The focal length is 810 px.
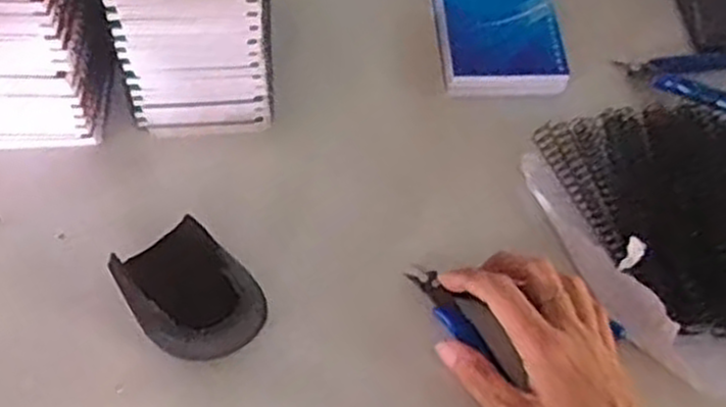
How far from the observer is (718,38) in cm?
58.9

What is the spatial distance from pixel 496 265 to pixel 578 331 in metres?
0.057

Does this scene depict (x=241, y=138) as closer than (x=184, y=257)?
No

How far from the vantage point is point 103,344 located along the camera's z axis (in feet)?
1.531

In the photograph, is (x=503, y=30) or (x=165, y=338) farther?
(x=503, y=30)

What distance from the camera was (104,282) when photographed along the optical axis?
1.588 ft

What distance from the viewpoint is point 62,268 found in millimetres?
488

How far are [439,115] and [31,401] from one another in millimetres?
313

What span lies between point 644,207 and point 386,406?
0.211 metres

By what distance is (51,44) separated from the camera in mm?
454

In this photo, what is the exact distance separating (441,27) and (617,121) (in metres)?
0.138

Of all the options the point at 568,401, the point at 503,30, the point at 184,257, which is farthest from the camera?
the point at 503,30

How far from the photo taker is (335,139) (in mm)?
555

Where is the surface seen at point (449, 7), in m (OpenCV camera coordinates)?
(0.063, -0.144, 0.593)

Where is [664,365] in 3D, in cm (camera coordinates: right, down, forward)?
(17.0, 9.1, 48.1)

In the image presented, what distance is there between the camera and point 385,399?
1.525 feet

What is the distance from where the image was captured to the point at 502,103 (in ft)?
1.836

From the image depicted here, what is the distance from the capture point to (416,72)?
57.5cm

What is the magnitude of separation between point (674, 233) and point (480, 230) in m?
0.119

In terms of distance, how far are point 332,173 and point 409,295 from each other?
10.0 cm

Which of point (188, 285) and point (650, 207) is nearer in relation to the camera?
point (188, 285)

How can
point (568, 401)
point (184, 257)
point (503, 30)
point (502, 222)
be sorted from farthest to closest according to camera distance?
1. point (503, 30)
2. point (502, 222)
3. point (184, 257)
4. point (568, 401)

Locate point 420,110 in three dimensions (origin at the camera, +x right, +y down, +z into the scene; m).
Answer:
(0.039, -0.064, 0.560)
